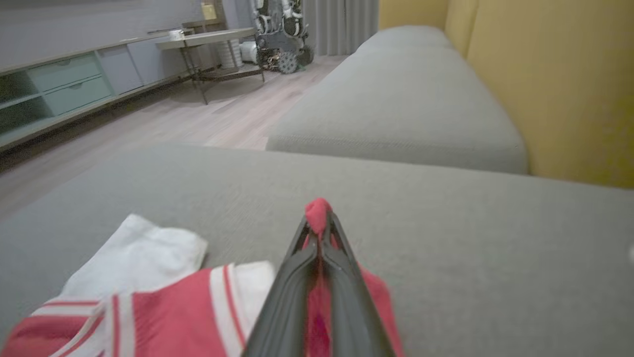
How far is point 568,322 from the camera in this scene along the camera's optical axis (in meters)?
0.152

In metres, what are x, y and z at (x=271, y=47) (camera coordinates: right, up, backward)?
(-0.520, 1.663, -2.664)

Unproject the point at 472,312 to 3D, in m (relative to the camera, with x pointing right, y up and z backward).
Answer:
(0.105, -0.077, -0.163)

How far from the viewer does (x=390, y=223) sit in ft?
0.772

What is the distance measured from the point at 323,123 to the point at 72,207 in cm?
45.1

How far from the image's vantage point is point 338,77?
84.1 cm

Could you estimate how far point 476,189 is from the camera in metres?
0.272

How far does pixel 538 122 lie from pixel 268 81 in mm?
2377

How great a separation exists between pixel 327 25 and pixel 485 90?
3182mm

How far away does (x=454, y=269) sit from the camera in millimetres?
189

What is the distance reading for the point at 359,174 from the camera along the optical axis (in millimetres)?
315

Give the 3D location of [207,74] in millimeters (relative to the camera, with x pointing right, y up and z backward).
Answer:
(-1190, 1325, -2586)

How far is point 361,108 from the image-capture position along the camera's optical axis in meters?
0.561

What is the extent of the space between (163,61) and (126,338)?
103.66 inches

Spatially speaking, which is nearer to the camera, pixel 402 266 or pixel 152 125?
pixel 402 266

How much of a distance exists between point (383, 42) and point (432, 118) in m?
1.219

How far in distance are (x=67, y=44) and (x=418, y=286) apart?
8.817ft

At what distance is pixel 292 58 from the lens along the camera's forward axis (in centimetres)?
256.3

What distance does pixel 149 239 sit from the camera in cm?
23.5

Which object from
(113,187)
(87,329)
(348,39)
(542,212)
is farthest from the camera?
(348,39)

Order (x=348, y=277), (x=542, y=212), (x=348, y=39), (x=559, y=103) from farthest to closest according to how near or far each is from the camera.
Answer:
(x=348, y=39)
(x=559, y=103)
(x=542, y=212)
(x=348, y=277)

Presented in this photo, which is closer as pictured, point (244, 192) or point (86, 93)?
point (244, 192)

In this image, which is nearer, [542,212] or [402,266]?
[402,266]
